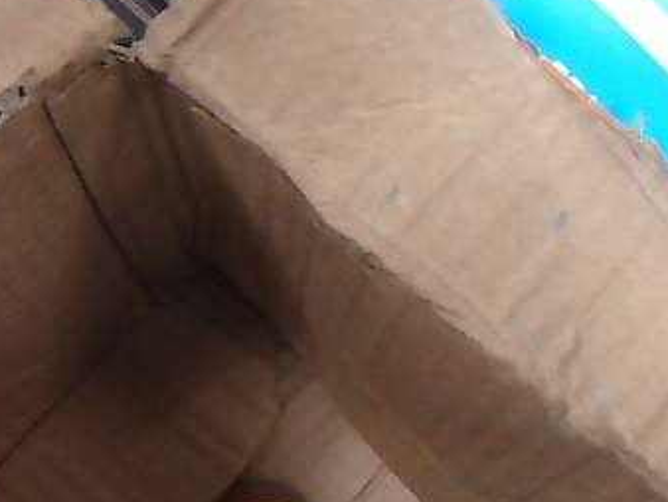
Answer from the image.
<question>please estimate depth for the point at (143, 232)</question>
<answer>24.1 centimeters</answer>
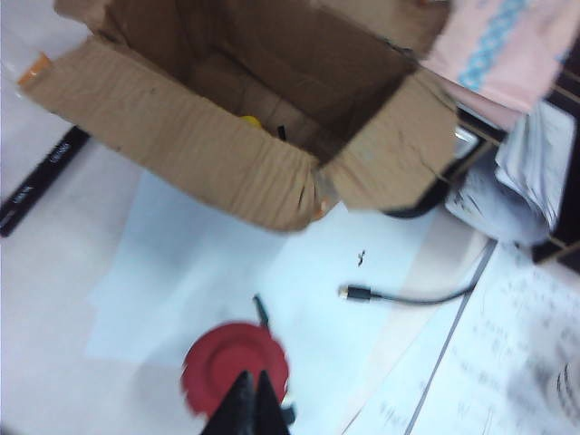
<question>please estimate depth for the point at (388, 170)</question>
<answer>25.8 centimeters</answer>
